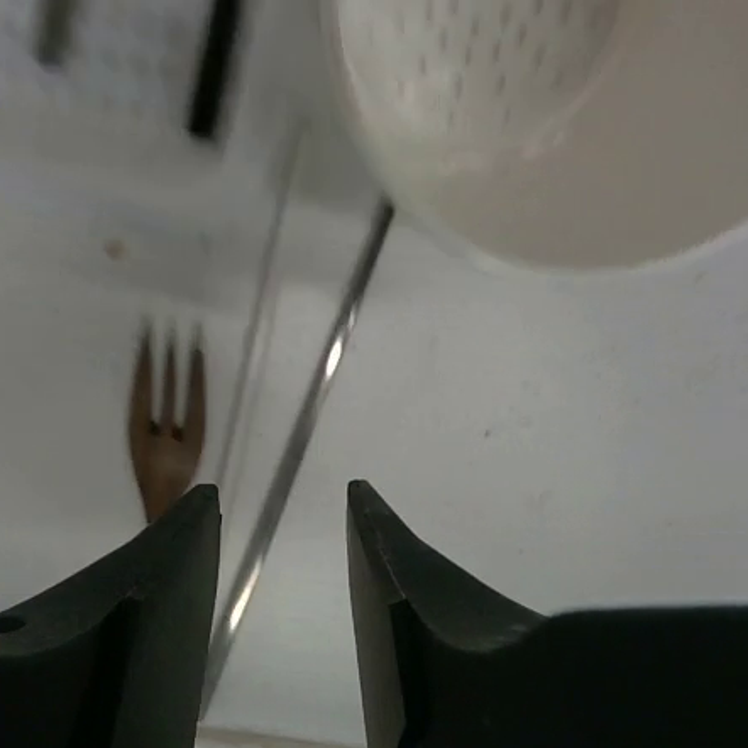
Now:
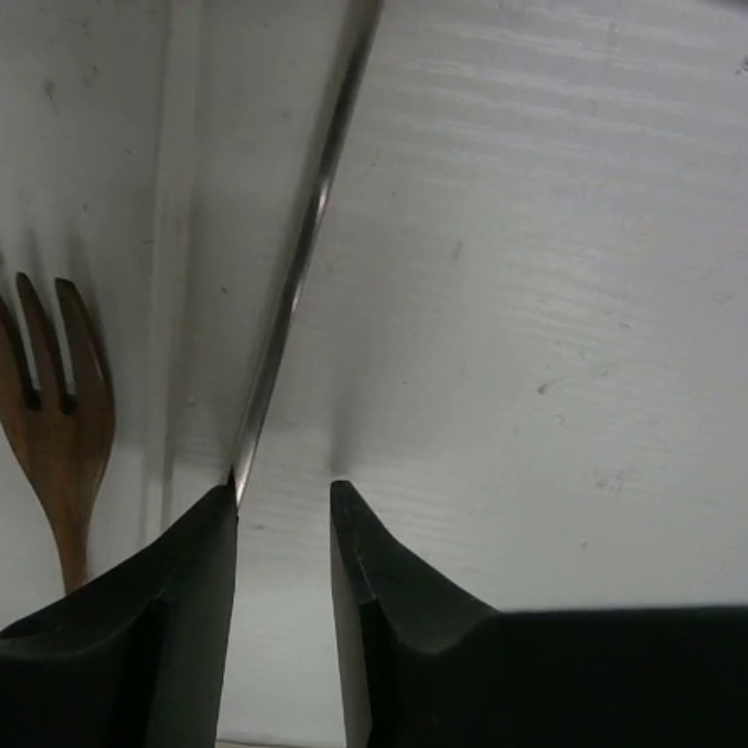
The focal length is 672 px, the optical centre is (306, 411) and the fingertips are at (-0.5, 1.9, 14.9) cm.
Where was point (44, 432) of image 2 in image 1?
[158, 452]
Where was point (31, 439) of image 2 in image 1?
[148, 456]
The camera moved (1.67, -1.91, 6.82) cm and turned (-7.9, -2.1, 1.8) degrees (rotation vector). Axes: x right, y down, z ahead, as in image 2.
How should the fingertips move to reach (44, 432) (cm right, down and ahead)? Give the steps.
In image 1: (158, 452)
Lens distortion: small
With the camera's turn undone = (158, 452) rotated by (7.9, 2.1, -1.8) degrees = (183, 363)
Shift in x = 183 - 44 = 139 px
Pixels from centre = 183 - 306 = -123 px
Depth = (focal length * move right - pixels from centre * move ahead) / shift = (672 * 1.67 - (-123) * 6.82) / 139 = (1122.24 - (-838.86)) / 139 = 1961.1 / 139 = 14.1 cm
Right of the camera = (x - centre x) * depth / focal length = (44 - 306) * 14.1 / 672 = -5.5 cm
Down from the camera = (y - centre y) * depth / focal length = (432 - 411) * 14.1 / 672 = 0.4 cm
Offset = (right, down, depth) - fingertips = (-5.5, 0.4, 14.1) - (-0.5, 1.9, 14.9) = (-5.0, -1.5, -0.8) cm
Between the fingers? maybe
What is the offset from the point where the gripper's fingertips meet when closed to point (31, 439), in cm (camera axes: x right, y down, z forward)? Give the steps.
In image 1: (148, 456)
Lens distortion: small
With the camera's turn undone = (148, 456) rotated by (7.9, 2.1, -1.8) degrees = (174, 368)
Shift in x = 174 - 31 = 143 px
Pixels from centre = 174 - 306 = -132 px
Depth = (focal length * move right - pixels from centre * move ahead) / shift = (672 * 1.67 - (-132) * 6.82) / 143 = (1122.24 - (-900.24)) / 143 = 2022.48 / 143 = 14.1 cm
Right of the camera = (x - centre x) * depth / focal length = (31 - 306) * 14.1 / 672 = -5.8 cm
Down from the camera = (y - centre y) * depth / focal length = (439 - 411) * 14.1 / 672 = 0.6 cm
Offset = (right, down, depth) - fingertips = (-5.8, 0.6, 14.1) - (-0.5, 1.9, 14.9) = (-5.3, -1.3, -0.8) cm
Between the fingers? no
